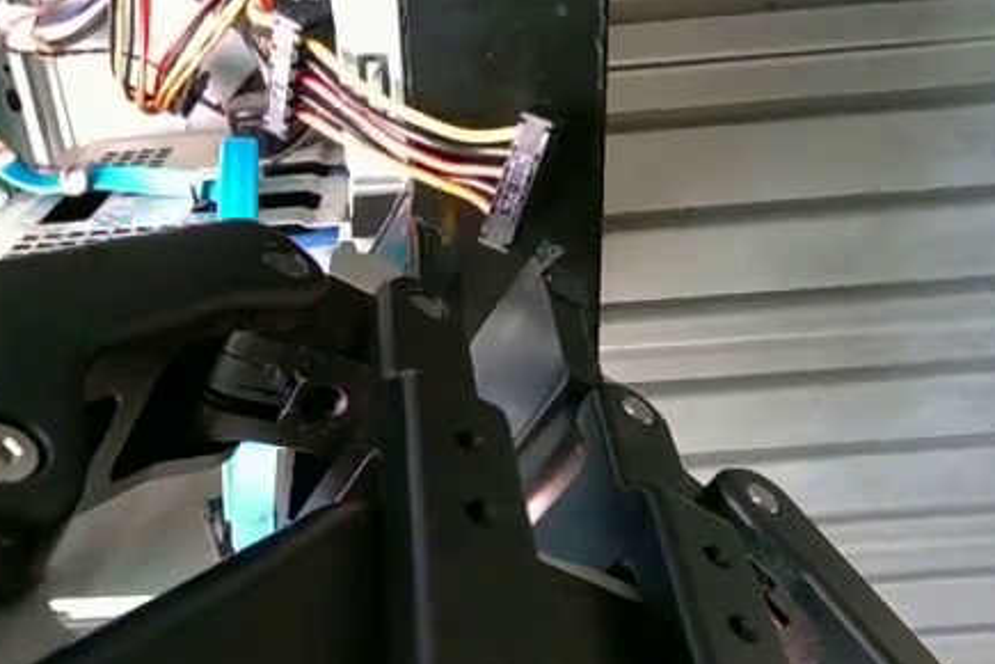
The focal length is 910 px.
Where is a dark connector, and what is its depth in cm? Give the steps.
Position in the image: (515, 175)
Edge pixels: (493, 248), (539, 116)
Size in pixels = √((539 − 493)² + (248 − 116)²) = 140 px
Actual size ≈ 2.7 cm
Distance = focal length × actual size / size in pixels = 910 × 2.7 / 140 = 17.6 cm
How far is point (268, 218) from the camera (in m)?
0.259
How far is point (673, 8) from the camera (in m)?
0.331
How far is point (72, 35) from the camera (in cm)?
30.9
